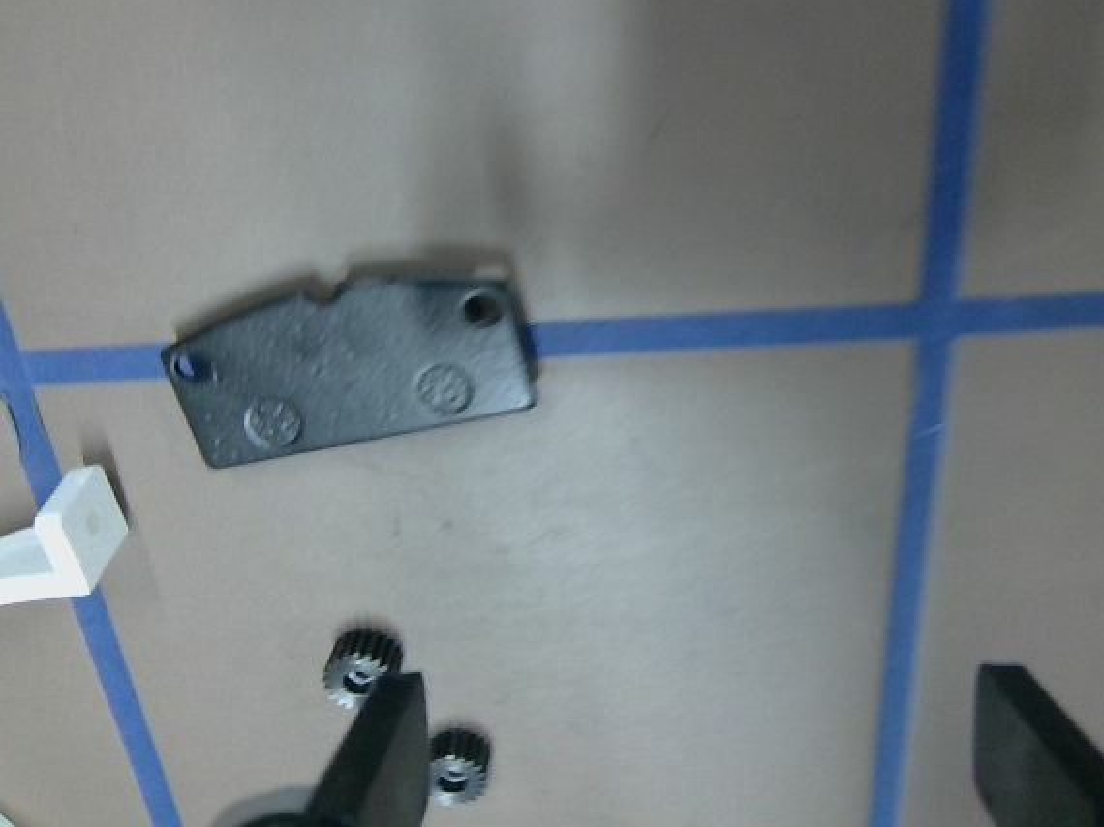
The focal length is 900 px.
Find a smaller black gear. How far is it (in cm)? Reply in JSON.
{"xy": [368, 653], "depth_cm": 25.7}
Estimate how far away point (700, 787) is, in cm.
29.4
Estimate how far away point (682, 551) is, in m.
0.26
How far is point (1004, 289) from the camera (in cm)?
22.5
